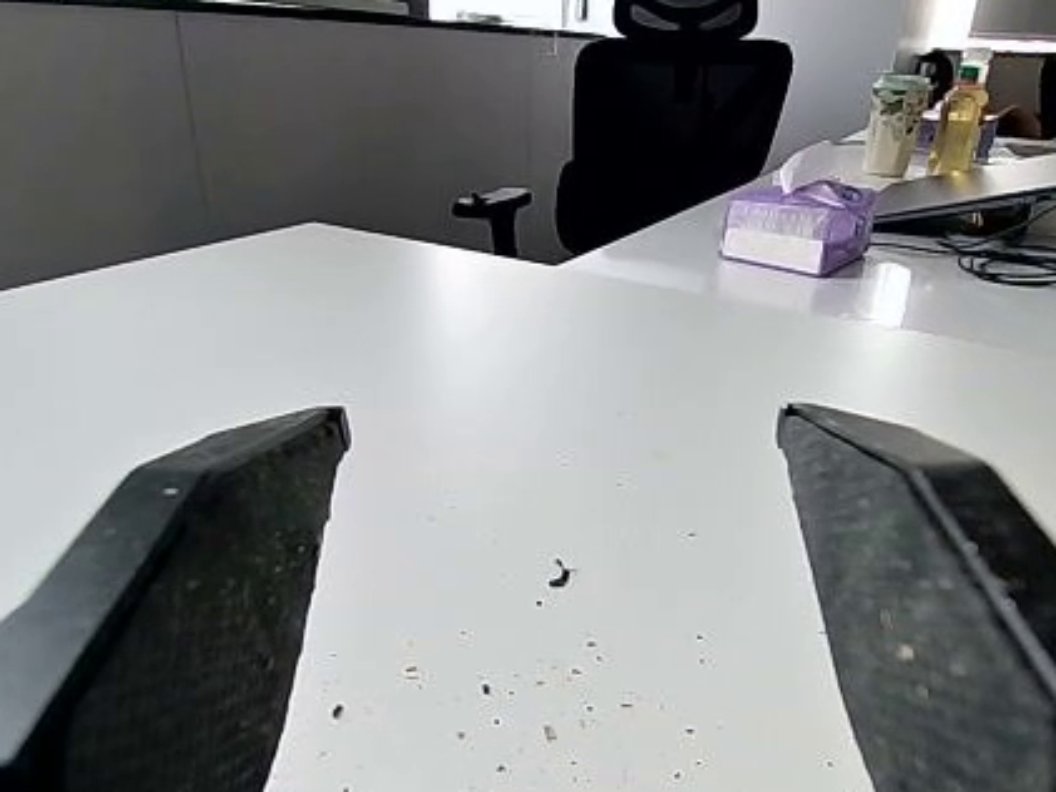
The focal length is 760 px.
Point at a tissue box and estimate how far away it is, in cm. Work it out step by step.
Position in the image: (808, 229)
Edge pixels: (728, 210), (868, 237)
Span in the image = √((868 - 728)² + (237 - 210)²) = 143 px
Physical span ≈ 12.9 cm
Depth = focal length · physical span / span in the image = 760 · 12.9 / 143 = 68.6 cm
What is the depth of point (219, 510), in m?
0.069
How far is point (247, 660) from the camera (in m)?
0.073
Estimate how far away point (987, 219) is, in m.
0.822
